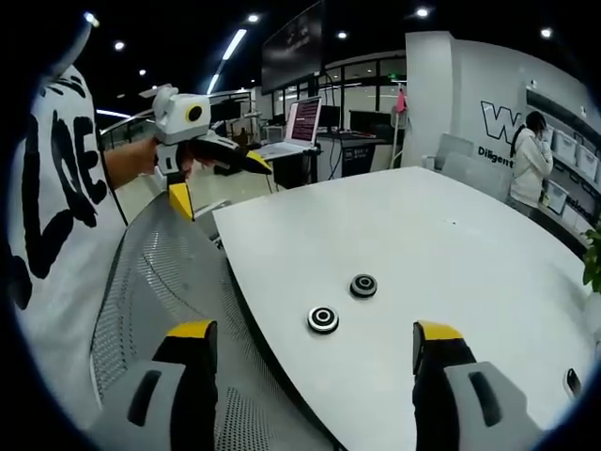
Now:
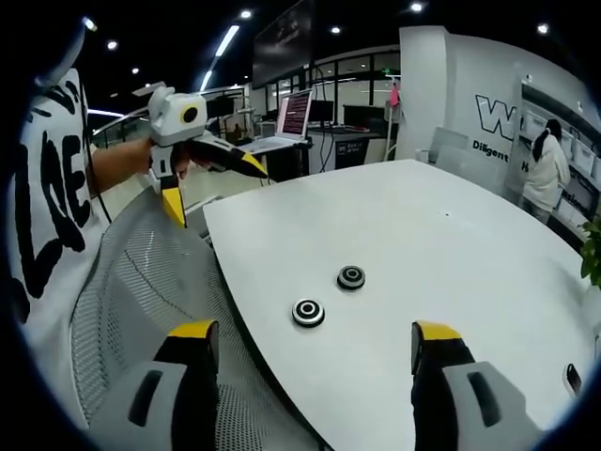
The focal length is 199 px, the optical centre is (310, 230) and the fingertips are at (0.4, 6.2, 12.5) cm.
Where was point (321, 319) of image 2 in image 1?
[335, 327]
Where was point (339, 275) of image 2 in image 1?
[352, 283]
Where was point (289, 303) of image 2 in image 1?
[304, 310]
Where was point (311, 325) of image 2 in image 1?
[325, 332]
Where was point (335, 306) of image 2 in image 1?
[349, 314]
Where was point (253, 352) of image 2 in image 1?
[266, 356]
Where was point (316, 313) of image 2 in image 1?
[331, 320]
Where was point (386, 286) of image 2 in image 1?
[396, 293]
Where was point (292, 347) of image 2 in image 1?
[307, 352]
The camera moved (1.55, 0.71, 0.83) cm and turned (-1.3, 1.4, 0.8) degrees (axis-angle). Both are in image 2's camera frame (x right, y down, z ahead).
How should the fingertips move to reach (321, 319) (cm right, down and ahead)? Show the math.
Same point in image 1: (335, 327)
Lens distortion: too large to triangulate
Estimated depth ≈ 24.7 cm
Right of the camera ≈ 1.5 cm
Down from the camera ≈ 11.9 cm
Offset = (right, down, depth) − fingertips = (1.5, 11.9, 24.7) − (0.4, 6.2, 12.5) = (1.1, 5.7, 12.2) cm
If I closed now, would that point be between the fingertips? no
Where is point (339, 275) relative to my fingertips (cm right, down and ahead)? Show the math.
Same point in image 1: (352, 283)
Lens distortion: small
Without the rotation = (352, 283) rotated by (1.3, -1.4, -0.8) degrees = (347, 277)
Parallax in x = 347 − 339 = 8 px, too small to triangulate
Estimated depth ≈ 30.3 cm
Right of the camera ≈ 4.5 cm
Down from the camera ≈ 7.0 cm
Offset = (right, down, depth) − fingertips = (4.5, 7.0, 30.3) − (0.4, 6.2, 12.5) = (4.1, 0.8, 17.8) cm
If I closed now, would that point be between the fingertips? no
